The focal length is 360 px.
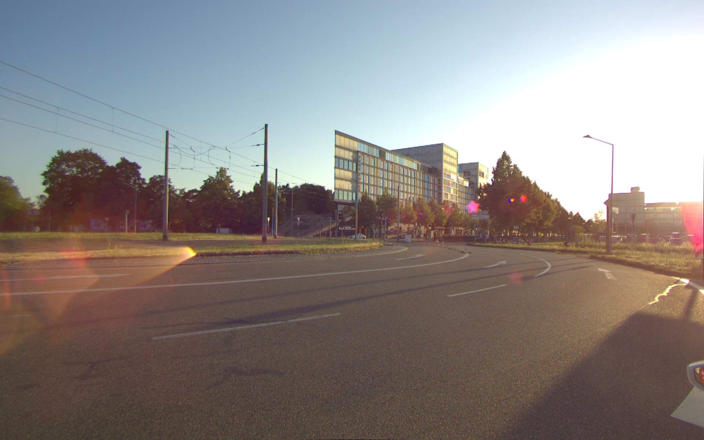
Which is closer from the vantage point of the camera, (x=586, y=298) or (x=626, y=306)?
(x=626, y=306)

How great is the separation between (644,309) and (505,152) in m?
60.2

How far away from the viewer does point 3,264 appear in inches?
408

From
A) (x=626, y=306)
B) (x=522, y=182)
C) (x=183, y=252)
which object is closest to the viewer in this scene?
(x=626, y=306)

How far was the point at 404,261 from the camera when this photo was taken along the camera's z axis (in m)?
14.8

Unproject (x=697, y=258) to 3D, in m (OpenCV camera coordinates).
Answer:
(17.93, 1.81, 18.87)

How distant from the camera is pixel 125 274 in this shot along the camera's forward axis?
9.35 meters

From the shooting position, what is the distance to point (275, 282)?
869 centimetres

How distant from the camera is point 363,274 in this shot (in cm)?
1058

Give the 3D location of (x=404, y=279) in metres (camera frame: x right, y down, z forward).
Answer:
(1.38, 1.50, 9.94)

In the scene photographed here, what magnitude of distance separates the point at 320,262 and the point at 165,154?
22.0 m

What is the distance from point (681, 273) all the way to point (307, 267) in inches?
574

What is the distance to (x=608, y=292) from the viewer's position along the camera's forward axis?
8860 mm

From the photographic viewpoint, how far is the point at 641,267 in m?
16.4

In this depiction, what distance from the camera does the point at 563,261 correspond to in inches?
690

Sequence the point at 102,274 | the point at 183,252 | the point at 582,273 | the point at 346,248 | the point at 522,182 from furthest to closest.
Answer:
the point at 522,182 > the point at 346,248 > the point at 183,252 > the point at 582,273 > the point at 102,274

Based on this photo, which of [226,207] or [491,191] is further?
[226,207]

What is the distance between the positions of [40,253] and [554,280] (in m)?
17.7

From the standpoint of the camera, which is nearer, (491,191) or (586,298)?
(586,298)

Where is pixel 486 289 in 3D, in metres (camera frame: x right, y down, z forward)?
(3.13, 1.54, 8.59)

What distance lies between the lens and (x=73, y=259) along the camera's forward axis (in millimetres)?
11785

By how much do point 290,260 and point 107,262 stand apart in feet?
19.2

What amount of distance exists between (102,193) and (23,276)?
78099mm
